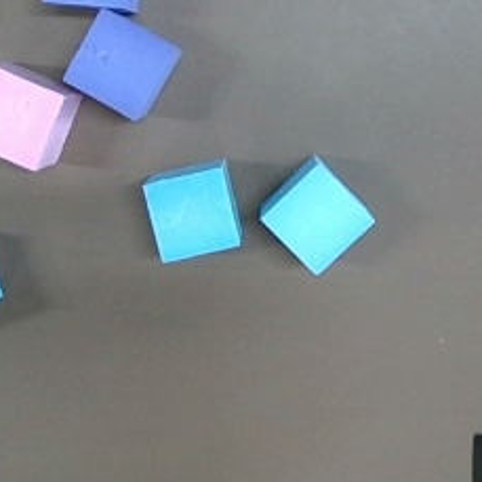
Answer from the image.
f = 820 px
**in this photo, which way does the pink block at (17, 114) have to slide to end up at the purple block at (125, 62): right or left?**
Right.

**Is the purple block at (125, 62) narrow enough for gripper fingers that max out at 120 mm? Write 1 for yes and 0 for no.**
1

